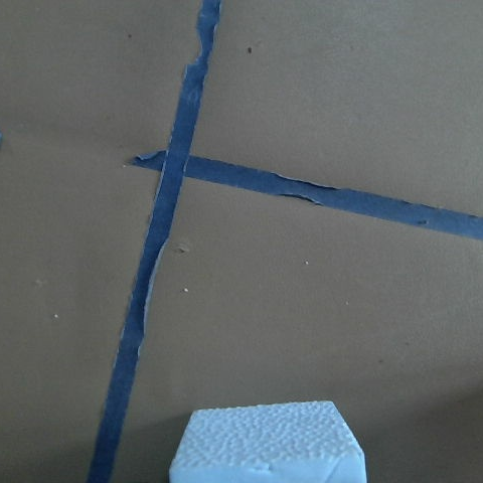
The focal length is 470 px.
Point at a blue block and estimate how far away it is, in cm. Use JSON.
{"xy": [294, 442], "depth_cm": 15.6}
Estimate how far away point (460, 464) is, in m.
0.20
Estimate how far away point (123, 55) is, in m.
0.21
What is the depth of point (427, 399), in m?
0.20
